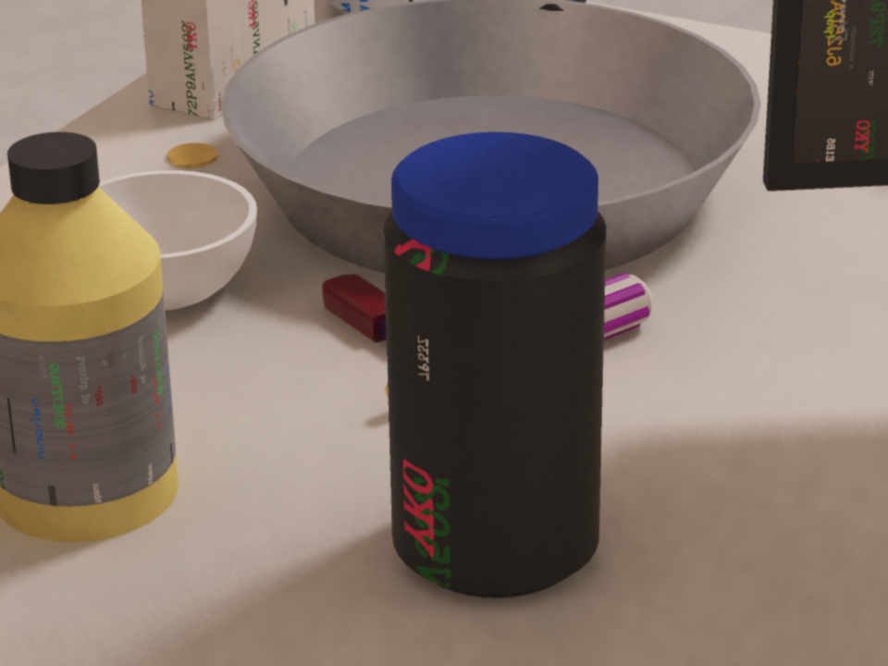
3D distance between the jar at pixel <495, 362> and the plug at pixel <357, 304> (cm): 21.5
lens-to-pan at pixel <489, 80> distance (cm): 117.5
the plug at pixel <357, 304> z-depth (cm): 97.3
the coin at pixel <192, 154> distance from viewpoint (cm): 112.5
front-most of pixel <760, 88>, the jar at pixel <495, 362>: jar at pixel <495, 362>
the pan at pixel <489, 80>–pixel <343, 503> distance (cm): 36.2
